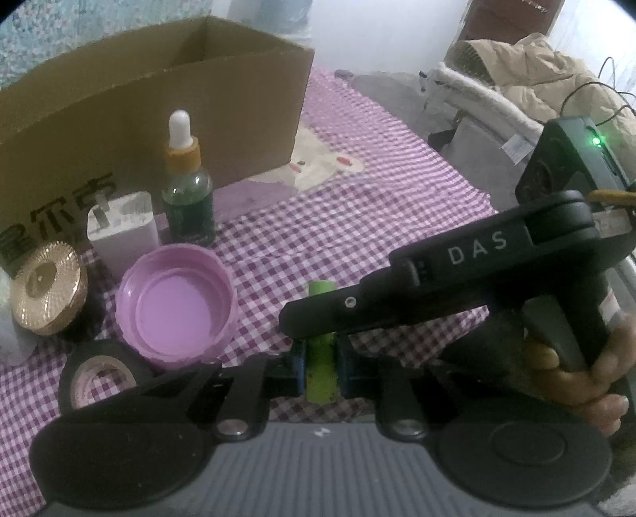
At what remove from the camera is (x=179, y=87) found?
0.145m

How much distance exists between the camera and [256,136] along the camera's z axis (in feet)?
0.733

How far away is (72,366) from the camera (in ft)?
0.404

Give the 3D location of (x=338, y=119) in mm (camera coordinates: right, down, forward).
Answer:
(25, -197, 359)

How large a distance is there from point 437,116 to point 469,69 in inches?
6.50

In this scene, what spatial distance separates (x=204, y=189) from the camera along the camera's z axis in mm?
167

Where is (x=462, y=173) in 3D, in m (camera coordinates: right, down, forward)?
(0.364, -0.244, 0.676)

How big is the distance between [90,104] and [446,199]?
330 mm

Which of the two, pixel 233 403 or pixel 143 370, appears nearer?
pixel 233 403

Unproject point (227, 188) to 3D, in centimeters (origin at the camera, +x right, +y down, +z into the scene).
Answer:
(-8.0, -7.0, 24.5)

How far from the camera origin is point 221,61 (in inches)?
5.86

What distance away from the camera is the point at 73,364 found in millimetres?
124

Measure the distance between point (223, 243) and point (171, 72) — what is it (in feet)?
0.417

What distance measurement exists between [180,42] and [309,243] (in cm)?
32.0

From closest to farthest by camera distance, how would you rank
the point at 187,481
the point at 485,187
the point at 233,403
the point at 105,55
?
the point at 187,481 → the point at 233,403 → the point at 105,55 → the point at 485,187

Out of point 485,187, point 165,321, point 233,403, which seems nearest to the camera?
point 233,403

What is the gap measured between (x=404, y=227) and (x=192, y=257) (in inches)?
7.04

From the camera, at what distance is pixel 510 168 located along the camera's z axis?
1.795ft

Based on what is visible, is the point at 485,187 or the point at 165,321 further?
the point at 485,187

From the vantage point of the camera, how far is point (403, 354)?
19.1 centimetres

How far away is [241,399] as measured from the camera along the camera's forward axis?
7.3 centimetres

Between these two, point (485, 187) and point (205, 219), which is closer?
point (205, 219)

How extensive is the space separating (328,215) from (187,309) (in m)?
0.138
